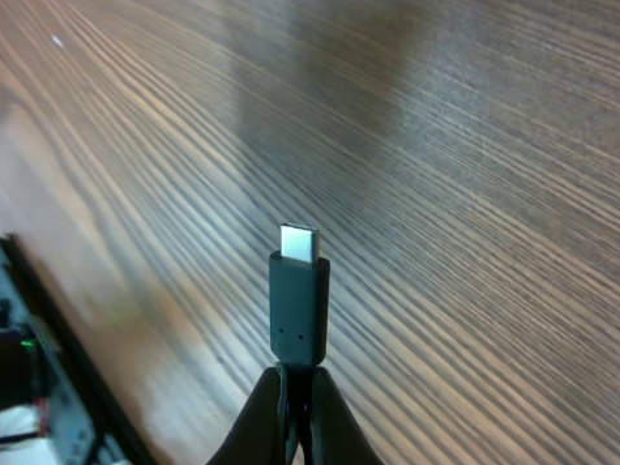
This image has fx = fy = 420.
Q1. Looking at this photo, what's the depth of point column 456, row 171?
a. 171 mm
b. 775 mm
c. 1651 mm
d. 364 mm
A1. a

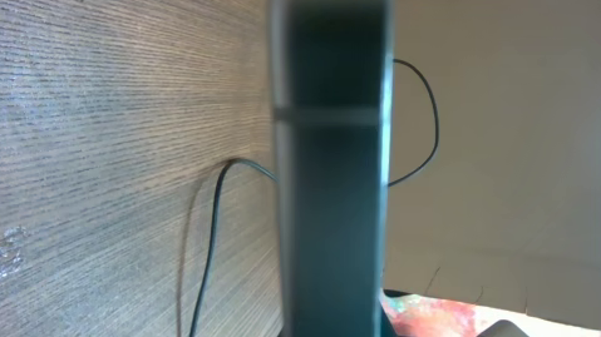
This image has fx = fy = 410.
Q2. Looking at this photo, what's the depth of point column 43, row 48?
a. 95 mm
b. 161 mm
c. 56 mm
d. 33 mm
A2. b

